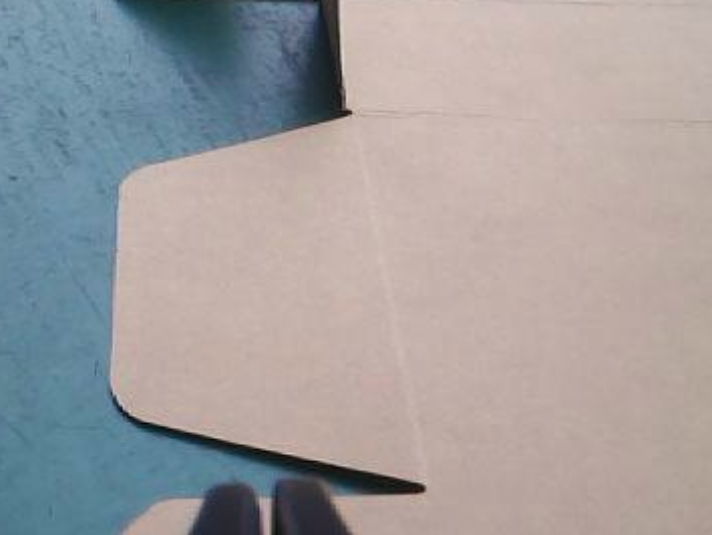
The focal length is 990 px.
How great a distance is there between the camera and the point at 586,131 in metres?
0.450

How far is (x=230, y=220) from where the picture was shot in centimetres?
38.4

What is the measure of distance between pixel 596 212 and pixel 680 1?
0.589 ft

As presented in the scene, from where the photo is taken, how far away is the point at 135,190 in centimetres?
38.8

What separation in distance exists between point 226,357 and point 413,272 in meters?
0.082

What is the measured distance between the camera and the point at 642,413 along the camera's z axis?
13.63 inches

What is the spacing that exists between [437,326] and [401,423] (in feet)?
0.150

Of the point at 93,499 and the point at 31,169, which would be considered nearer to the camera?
the point at 93,499

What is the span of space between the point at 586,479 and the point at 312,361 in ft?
0.314

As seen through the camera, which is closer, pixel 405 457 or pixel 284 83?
pixel 405 457

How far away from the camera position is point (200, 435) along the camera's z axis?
12.38 inches

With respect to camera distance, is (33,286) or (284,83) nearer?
(33,286)

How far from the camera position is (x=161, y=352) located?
335 millimetres

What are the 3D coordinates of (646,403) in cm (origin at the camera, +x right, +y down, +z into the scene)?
(9.8, 4.6, 34.9)

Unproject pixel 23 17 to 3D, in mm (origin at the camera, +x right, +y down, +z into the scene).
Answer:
(-156, -118, 459)

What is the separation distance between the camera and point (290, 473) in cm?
31.0

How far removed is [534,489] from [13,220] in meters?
0.211

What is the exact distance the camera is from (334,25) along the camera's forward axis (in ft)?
1.496

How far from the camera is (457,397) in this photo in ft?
1.113

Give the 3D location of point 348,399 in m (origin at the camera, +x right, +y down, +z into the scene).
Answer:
(-0.002, 0.044, 0.332)

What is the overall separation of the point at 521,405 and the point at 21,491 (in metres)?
0.165
